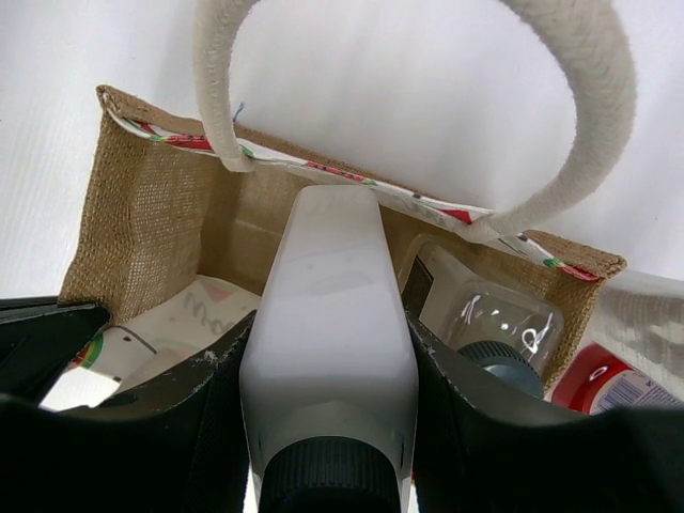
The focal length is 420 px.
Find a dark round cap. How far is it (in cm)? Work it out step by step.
Position in the image: (331, 475)
Endpoints: (264, 475), (394, 475)
Size in pixels = 394 − 264 = 130 px
True size ≈ 2.9 cm
Depth = focal length × true size / size in pixels = 420 × 2.9 / 130 = 9.4 cm
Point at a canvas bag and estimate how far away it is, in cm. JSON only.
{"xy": [169, 216], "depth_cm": 22.9}
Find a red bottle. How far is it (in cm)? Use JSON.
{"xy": [600, 384], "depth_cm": 29.8}
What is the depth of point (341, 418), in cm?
9.7
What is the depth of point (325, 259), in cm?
14.6
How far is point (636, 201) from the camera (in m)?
0.309
